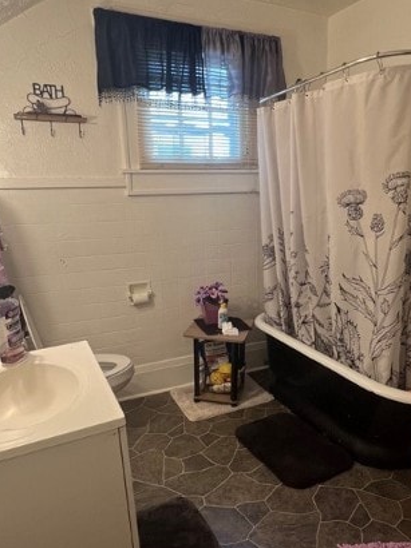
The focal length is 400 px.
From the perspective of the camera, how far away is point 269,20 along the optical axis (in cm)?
274

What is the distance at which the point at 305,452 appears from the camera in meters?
2.05

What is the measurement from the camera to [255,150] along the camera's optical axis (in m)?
2.89

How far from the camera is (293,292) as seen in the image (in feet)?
8.03

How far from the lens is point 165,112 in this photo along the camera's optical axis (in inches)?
103

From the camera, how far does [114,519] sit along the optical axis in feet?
3.45

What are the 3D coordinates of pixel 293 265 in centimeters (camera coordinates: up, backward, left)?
(4, -241, -55)

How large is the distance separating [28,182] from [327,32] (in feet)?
7.58

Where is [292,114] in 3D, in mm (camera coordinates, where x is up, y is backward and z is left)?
(874, -2227, -493)

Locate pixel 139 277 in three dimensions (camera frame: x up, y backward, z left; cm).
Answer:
(-4, -270, 42)

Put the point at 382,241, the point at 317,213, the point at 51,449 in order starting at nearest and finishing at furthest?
1. the point at 51,449
2. the point at 382,241
3. the point at 317,213

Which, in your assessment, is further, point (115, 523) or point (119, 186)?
point (119, 186)

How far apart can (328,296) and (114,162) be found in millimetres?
1535

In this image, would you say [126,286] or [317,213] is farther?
[126,286]

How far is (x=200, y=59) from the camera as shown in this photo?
8.50ft

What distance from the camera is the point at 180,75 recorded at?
2.56 m

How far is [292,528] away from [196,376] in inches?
45.1

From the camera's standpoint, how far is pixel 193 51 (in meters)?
2.56

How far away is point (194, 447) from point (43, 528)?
1.28 m

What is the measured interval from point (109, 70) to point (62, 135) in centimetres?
47

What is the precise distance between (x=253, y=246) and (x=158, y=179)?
2.73ft

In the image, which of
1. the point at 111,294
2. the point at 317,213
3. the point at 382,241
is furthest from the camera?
the point at 111,294

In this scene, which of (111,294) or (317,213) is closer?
(317,213)
